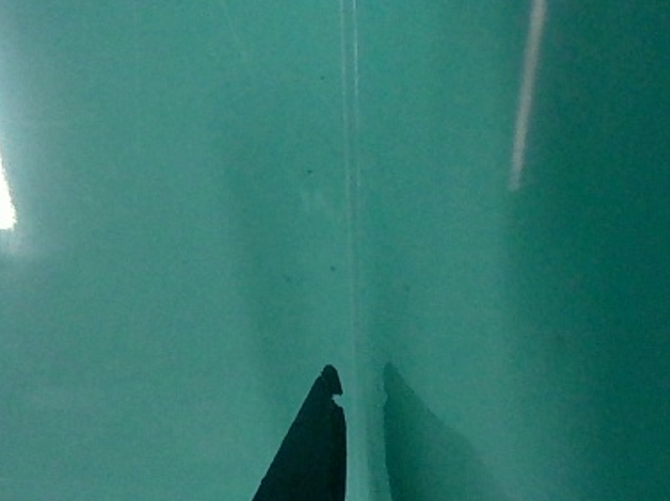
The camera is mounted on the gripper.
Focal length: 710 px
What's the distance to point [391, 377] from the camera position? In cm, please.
10.2
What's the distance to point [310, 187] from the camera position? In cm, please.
10.5
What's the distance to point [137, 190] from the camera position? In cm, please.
10.8
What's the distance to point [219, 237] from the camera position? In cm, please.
11.0
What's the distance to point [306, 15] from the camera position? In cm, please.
9.6
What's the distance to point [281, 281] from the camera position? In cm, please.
11.1
